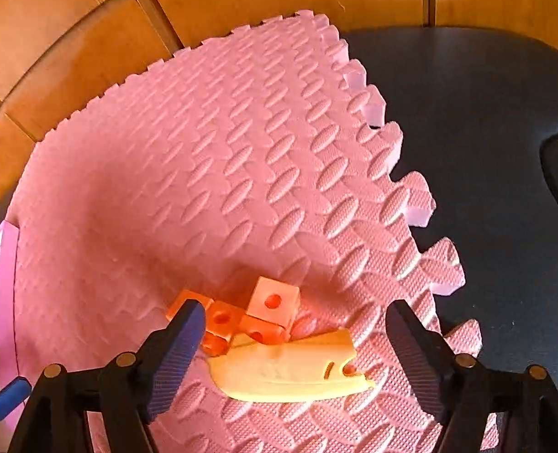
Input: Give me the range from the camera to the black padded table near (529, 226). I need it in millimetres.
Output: Its depth is about 134mm.
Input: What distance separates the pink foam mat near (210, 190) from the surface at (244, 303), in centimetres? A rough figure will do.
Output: Around 9cm, point to point.
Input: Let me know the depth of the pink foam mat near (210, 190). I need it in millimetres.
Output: The pink foam mat near (210, 190) sits about 195mm away.
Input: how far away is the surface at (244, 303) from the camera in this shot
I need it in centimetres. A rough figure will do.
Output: Its depth is about 15cm.
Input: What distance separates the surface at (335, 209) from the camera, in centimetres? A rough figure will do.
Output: The surface at (335, 209) sits about 16cm away.
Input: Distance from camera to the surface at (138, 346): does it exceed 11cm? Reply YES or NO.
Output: YES
